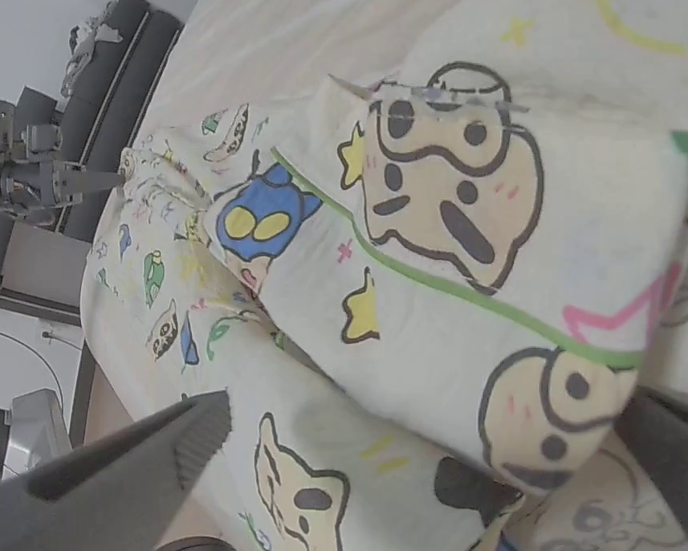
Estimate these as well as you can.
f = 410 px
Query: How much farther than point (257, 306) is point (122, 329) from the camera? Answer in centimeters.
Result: 21.0 cm more distance.
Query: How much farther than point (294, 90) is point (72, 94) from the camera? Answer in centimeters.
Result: 139.5 cm more distance.
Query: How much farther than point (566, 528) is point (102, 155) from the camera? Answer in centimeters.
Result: 167.7 cm more distance.
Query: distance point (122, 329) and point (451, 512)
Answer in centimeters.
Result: 40.1 cm or so.
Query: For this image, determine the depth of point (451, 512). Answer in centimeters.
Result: Depth: 8.1 cm.
